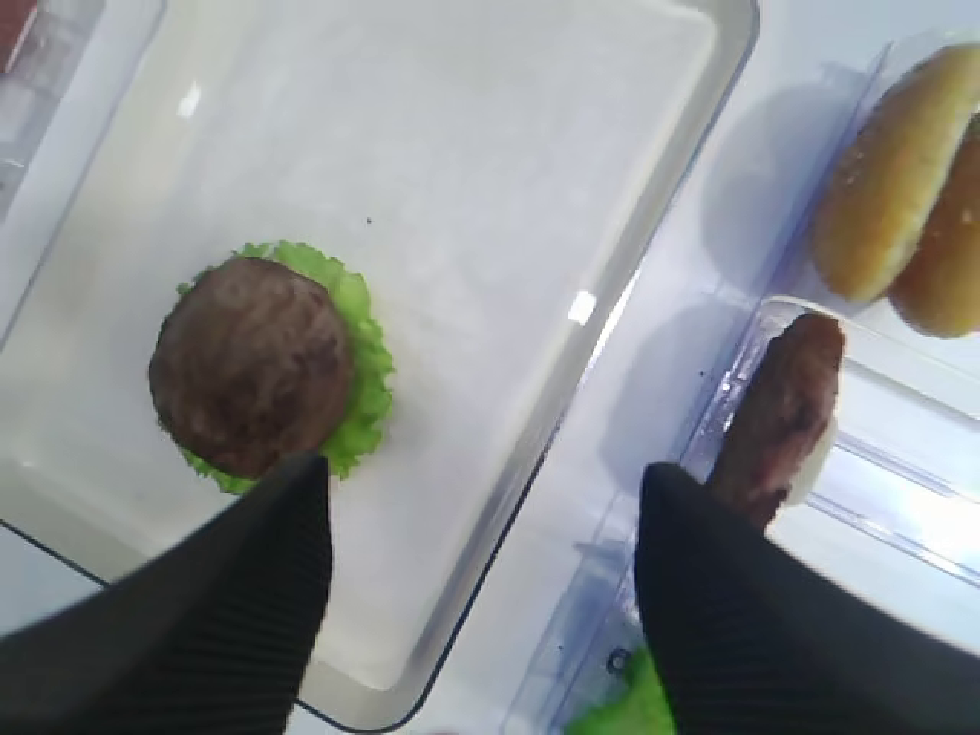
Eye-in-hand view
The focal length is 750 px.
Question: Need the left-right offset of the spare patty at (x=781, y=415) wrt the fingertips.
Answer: 3.8 in to the right

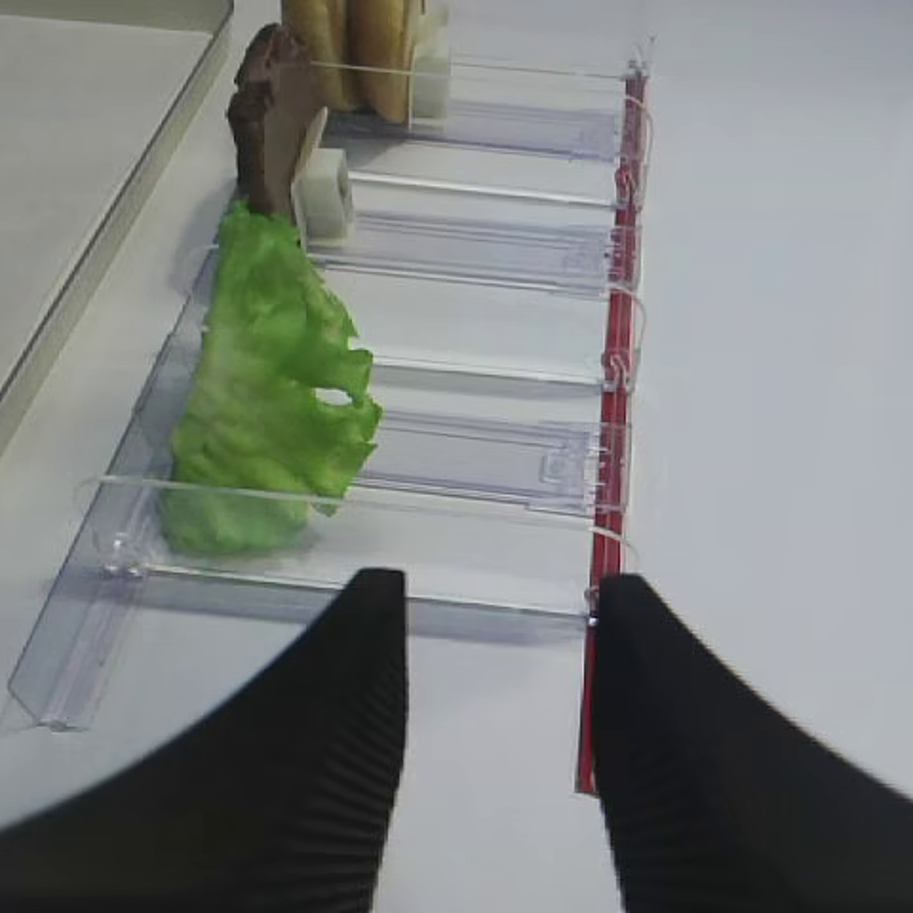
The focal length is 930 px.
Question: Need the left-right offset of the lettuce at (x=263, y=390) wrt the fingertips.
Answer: 3.1 in to the left

